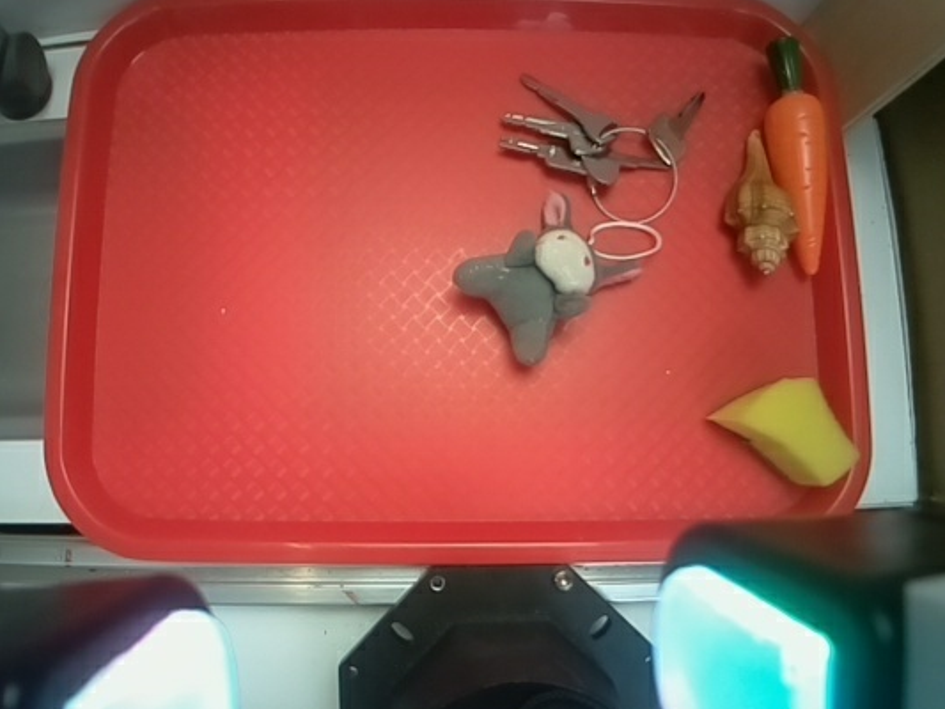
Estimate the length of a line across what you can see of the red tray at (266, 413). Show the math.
True size ≈ 41.4 cm
Edges: (55, 272), (857, 272)
Size in the image = 857 − 55 = 802 px
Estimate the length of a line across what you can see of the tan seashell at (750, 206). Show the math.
True size ≈ 3.1 cm
Edges: (724, 218), (784, 192)
Size in the image = √((784 − 724)² + (218 − 192)²) = 65 px
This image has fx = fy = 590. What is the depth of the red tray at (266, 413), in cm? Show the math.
Distance from the camera = focal length × true size / size in the image = 590 × 41.4 / 802 = 30.5 cm
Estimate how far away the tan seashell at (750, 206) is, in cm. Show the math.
Distance from the camera = focal length × true size / size in the image = 590 × 3.1 / 65 = 28.1 cm
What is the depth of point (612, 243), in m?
0.31
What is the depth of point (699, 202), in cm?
30.9
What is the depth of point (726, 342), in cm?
30.2
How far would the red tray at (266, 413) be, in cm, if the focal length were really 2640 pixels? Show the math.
Distance from the camera = focal length × true size / size in the image = 2640 × 41.4 / 802 = 136.3 cm
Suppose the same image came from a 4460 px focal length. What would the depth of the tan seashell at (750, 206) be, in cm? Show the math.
Distance from the camera = focal length × true size / size in the image = 4460 × 3.1 / 65 = 212.7 cm
